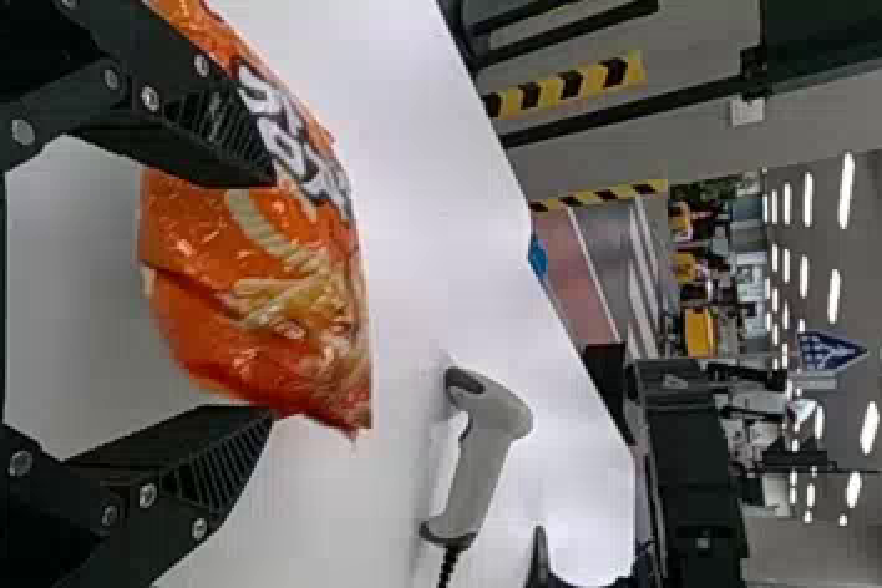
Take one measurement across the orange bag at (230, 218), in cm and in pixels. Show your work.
True size ≈ 9.4 cm
Edge pixels: (141, 224), (350, 212)
Size in the image = √((350 − 141)² + (224 − 212)²) = 209 px
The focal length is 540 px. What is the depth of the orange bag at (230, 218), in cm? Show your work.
Depth = focal length × true size ÷ size in the image = 540 × 9.4 ÷ 209 = 24.3 cm
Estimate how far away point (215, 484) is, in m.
0.183
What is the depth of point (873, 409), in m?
6.238
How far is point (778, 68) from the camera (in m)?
1.392
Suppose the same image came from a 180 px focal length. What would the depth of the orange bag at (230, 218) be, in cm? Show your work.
Depth = focal length × true size ÷ size in the image = 180 × 9.4 ÷ 209 = 8.1 cm
